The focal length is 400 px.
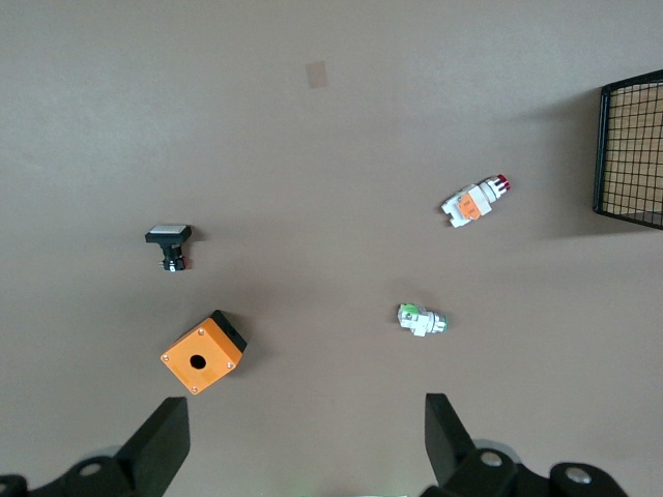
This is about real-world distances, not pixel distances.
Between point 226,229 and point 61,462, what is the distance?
49.8cm

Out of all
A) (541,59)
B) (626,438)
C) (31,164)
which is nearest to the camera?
(541,59)

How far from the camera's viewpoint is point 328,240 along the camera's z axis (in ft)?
1.78

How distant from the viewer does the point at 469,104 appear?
48.9 centimetres

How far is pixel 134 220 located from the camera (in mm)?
544

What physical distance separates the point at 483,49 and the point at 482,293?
31.0 cm

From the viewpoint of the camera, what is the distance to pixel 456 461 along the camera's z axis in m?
0.11

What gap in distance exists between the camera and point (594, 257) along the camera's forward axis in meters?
0.53

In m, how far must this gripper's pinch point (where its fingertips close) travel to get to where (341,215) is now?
0.39

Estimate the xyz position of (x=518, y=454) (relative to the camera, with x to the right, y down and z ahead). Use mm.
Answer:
(286, 313, 620)

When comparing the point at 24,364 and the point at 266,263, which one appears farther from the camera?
the point at 24,364

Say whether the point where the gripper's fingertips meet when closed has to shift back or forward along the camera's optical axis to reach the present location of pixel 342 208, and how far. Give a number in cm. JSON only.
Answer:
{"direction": "forward", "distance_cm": 36.5}

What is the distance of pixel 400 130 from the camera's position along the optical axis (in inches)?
19.71

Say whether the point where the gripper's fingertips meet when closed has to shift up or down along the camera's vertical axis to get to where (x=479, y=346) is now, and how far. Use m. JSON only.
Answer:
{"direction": "down", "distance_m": 0.072}

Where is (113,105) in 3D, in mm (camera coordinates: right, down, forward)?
(-281, -188, 505)

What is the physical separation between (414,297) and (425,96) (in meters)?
0.26

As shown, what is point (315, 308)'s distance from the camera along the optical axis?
568 mm

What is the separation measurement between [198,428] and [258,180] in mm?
403

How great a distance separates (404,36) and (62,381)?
69.4 cm

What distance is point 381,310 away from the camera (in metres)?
0.56

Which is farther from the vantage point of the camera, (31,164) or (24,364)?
(24,364)

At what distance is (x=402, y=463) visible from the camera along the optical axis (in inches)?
24.91

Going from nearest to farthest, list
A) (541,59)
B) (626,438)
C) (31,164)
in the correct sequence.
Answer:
(541,59)
(31,164)
(626,438)

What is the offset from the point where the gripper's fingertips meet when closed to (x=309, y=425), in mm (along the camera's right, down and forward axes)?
(-29, 205, 456)

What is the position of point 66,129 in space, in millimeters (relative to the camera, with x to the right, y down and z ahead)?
(-347, -159, 515)

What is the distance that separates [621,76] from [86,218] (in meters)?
0.70
